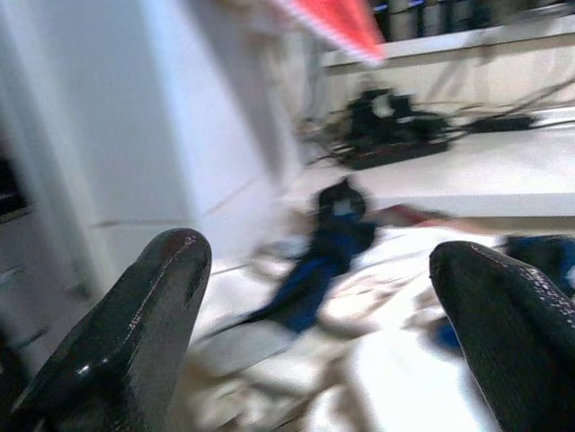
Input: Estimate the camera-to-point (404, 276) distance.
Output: Around 28.2 centimetres
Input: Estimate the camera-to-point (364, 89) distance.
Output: Around 93.5 centimetres
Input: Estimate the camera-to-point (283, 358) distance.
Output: Around 23.3 centimetres
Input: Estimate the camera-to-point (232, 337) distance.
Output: Around 25.5 centimetres
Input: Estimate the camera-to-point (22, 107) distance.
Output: Around 35.6 centimetres
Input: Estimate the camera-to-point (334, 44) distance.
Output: Around 37.1 centimetres
